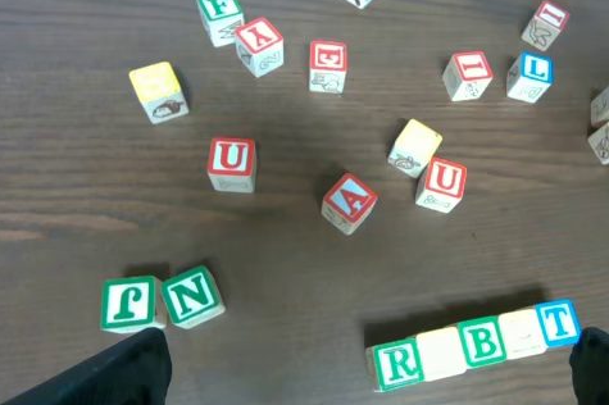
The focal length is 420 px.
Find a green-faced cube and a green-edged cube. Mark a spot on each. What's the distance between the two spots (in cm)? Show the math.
Green-faced cube: at (135, 313), depth: about 25.2 cm
Green-edged cube: at (219, 12), depth: about 34.4 cm
Offset in the image plane: about 22.7 cm
Depth offset = 34.4 - 25.2 = 9.2 cm
Total distance = sqrt(offset in the image plane^2 + depth offset^2) = sqrt(22.7^2 + 9.2^2) = 24.5 cm
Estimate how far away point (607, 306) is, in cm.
33.8
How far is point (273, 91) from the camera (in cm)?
35.9
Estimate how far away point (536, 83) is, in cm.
37.7
